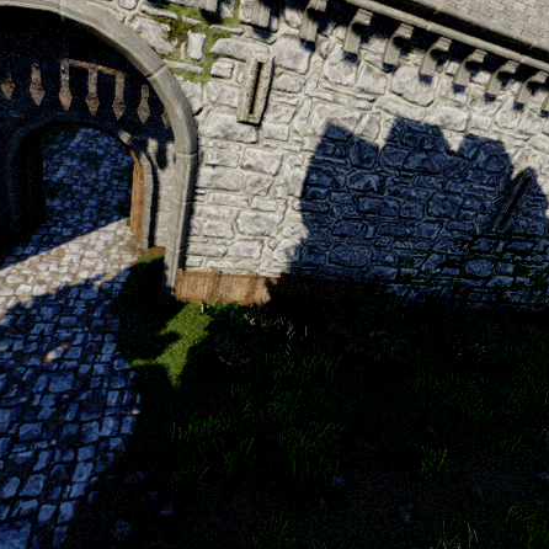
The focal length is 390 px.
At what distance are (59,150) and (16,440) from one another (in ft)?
40.0

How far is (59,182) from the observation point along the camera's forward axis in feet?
48.3

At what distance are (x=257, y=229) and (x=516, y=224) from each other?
335 inches

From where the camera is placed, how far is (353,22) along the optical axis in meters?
7.42

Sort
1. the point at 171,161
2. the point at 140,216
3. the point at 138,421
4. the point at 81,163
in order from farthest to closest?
the point at 81,163 → the point at 140,216 → the point at 171,161 → the point at 138,421

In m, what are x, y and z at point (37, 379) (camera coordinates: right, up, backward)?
(-4.67, -2.03, -8.69)

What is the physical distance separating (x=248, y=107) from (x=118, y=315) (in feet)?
19.8

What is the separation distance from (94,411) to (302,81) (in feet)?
26.1

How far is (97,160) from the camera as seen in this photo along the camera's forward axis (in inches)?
640

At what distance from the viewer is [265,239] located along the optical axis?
1067 cm

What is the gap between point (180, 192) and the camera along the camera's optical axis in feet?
30.1

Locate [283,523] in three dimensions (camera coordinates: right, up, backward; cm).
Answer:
(21, -414, -711)

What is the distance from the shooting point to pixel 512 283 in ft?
45.3

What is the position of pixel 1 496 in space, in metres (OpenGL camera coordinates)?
(-4.18, -3.39, -7.02)

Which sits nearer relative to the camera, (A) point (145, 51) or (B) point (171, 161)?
(A) point (145, 51)

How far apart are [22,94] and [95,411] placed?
7.68m

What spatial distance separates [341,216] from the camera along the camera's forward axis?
420 inches

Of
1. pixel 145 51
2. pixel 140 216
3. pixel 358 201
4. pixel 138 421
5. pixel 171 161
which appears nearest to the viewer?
pixel 145 51

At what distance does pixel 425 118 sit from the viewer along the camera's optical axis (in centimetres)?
927

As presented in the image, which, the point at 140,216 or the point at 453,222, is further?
the point at 140,216

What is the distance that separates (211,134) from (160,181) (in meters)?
3.69

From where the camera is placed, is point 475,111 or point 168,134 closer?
point 475,111

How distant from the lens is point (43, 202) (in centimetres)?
1231
